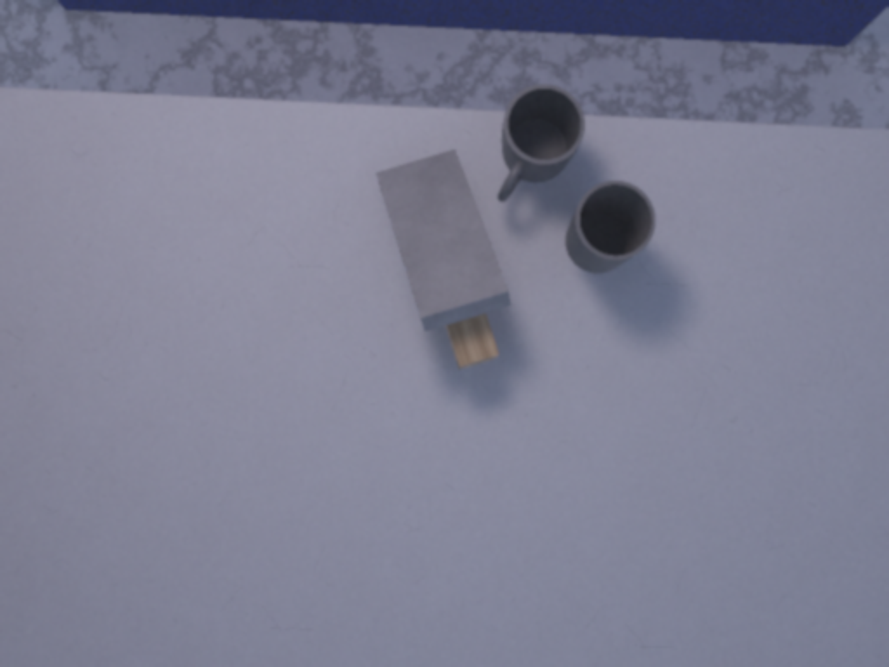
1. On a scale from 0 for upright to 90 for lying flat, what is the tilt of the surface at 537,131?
90 degrees
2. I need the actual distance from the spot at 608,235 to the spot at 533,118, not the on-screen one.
15.0 centimeters
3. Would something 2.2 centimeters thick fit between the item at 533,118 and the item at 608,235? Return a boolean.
true
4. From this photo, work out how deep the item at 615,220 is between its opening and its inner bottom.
12.9 centimeters
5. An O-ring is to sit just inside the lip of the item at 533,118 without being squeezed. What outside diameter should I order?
7.3 centimeters
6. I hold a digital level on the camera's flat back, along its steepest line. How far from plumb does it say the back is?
86 degrees
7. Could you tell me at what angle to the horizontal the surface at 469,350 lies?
1 degree
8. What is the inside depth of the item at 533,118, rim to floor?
10.3 centimeters
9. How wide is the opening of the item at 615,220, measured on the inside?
7.0 centimeters
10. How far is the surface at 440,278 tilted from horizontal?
32 degrees
